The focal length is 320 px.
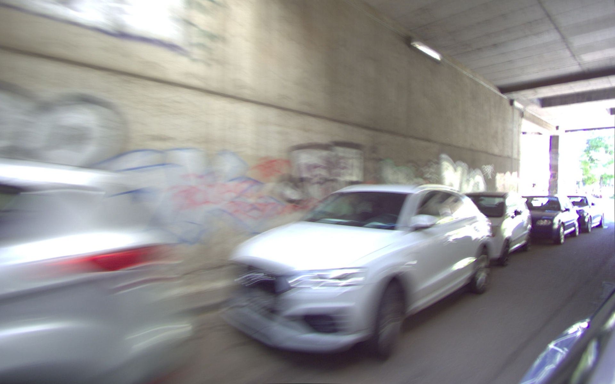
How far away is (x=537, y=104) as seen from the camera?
14.1 m

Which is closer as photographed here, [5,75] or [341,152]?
[5,75]

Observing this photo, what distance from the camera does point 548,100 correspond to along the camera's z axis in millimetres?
14072

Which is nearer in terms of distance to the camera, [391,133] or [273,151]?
[273,151]

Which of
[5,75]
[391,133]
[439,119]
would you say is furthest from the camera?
[439,119]

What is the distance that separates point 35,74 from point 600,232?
16.0 metres

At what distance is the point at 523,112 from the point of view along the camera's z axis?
14.0 m

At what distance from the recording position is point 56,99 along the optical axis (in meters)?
3.34

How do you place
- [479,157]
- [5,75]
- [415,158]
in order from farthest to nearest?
[479,157], [415,158], [5,75]

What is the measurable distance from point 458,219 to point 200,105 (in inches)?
149

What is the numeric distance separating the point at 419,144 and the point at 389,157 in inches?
55.0

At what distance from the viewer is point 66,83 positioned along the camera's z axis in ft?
11.1

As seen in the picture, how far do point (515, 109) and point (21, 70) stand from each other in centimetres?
1552

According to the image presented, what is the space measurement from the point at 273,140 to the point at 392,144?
11.3 feet

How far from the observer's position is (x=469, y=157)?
1028 cm

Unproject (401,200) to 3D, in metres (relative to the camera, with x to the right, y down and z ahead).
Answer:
(1.15, 0.14, 3.75)

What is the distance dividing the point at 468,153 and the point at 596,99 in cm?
756

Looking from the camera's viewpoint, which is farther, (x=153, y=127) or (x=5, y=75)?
(x=153, y=127)

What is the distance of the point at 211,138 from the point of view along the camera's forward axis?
446 centimetres

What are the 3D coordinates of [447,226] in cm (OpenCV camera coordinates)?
(176, 45, 387)

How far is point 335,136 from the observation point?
6122mm

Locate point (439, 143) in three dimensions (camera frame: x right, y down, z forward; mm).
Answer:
(3819, -1214, 8942)

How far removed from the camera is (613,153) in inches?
2050
